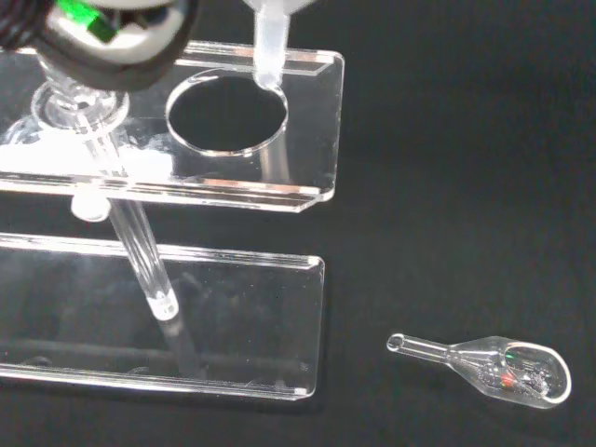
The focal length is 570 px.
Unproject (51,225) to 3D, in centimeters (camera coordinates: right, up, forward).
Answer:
(-17.6, -0.1, 40.7)

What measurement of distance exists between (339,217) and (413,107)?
0.429 feet

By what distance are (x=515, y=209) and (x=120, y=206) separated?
11.27 inches

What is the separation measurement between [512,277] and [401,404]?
120mm

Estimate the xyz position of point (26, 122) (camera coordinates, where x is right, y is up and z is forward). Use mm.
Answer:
(-102, 38, 214)

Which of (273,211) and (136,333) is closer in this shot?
(136,333)

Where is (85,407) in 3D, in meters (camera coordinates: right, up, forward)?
(-0.126, -0.107, 0.336)

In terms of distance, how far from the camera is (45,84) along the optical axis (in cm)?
22.0

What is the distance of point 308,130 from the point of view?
0.719ft

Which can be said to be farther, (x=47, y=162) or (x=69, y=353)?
(x=69, y=353)

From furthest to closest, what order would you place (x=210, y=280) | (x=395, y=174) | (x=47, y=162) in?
(x=395, y=174), (x=210, y=280), (x=47, y=162)

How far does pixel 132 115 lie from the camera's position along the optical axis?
221mm

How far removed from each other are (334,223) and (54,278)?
195mm

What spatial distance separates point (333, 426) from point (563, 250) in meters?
0.203

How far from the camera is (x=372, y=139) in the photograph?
17.99 inches

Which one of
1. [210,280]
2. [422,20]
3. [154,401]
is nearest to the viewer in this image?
[154,401]

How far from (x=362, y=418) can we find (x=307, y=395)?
0.114ft

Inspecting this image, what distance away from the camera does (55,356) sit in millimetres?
353

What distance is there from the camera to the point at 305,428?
330mm

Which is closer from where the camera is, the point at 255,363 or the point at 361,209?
the point at 255,363

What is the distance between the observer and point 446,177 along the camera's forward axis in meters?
0.436

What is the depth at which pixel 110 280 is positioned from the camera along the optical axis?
0.382 metres

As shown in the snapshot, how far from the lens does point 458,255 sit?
0.397 meters
